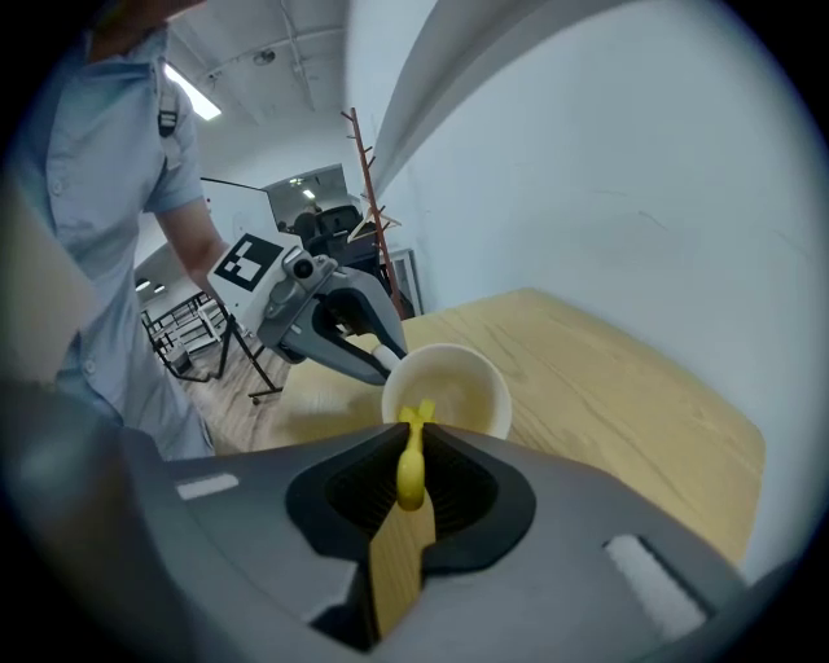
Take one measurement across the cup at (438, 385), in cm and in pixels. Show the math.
Physical span ≈ 7.9 cm
Endpoints: (389, 379), (510, 395)
Span in the image = √((510 - 389)² + (395 - 379)²) = 122 px
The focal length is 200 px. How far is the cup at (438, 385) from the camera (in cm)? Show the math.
Distance from the camera = focal length × physical span / span in the image = 200 × 7.9 / 122 = 13.0 cm
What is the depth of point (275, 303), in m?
0.154
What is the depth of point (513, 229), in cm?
48.1
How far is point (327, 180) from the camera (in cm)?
316.0
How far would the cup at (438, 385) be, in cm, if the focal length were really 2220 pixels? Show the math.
Distance from the camera = focal length × physical span / span in the image = 2220 × 7.9 / 122 = 143.8 cm
